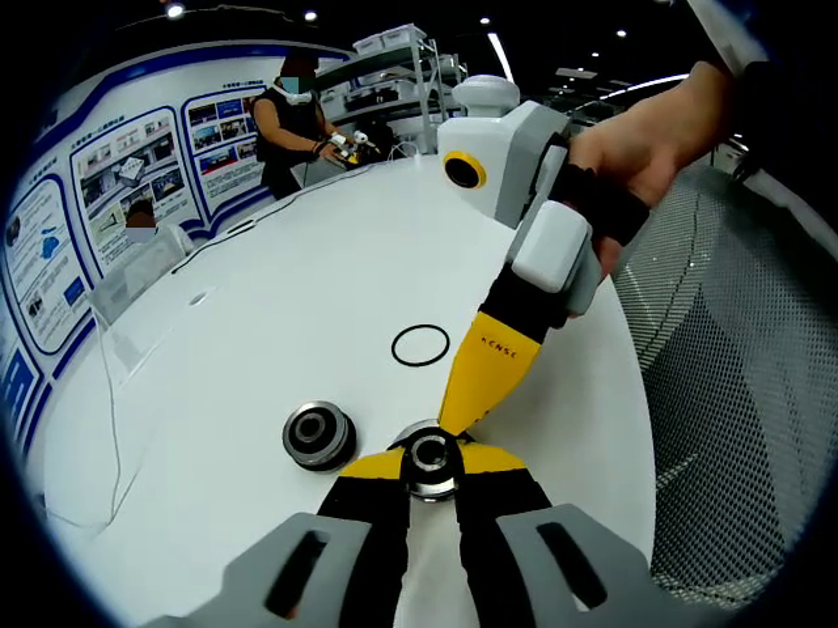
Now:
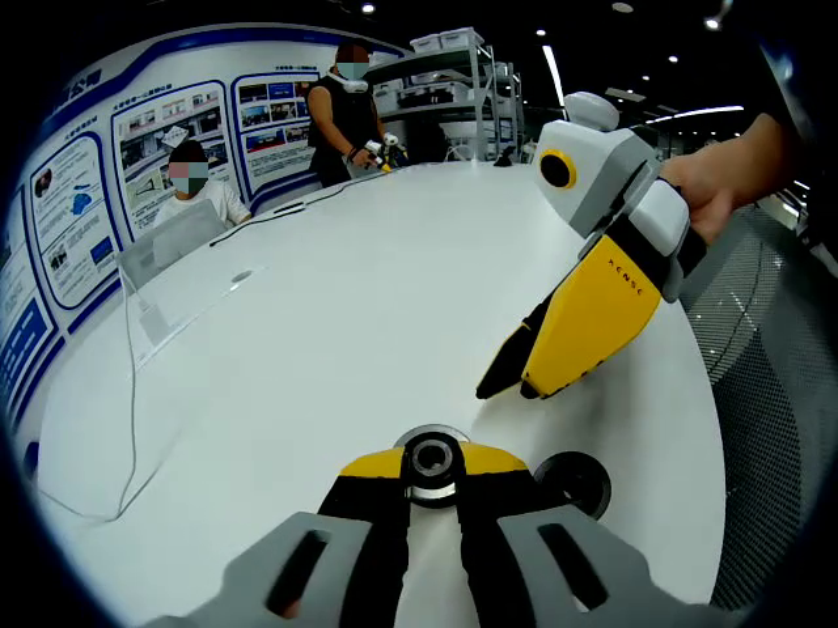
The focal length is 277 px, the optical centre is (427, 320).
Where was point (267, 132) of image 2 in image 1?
[220, 152]
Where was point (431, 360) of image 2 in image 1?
[340, 349]
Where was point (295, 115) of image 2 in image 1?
[245, 131]
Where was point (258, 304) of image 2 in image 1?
[212, 321]
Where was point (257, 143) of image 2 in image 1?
[210, 164]
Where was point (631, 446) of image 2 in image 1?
[526, 412]
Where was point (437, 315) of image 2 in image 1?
[352, 310]
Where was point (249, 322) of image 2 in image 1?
[205, 338]
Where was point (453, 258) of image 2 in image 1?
[375, 255]
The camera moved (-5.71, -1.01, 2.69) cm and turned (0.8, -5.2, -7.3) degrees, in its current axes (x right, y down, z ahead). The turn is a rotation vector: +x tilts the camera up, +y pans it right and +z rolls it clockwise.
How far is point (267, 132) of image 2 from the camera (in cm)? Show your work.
In image 1: (220, 152)
Lens distortion: too large to triangulate
Depth ≈ 159.7 cm
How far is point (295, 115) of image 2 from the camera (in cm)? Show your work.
In image 1: (245, 131)
Lens distortion: too large to triangulate
Depth ≈ 173.6 cm
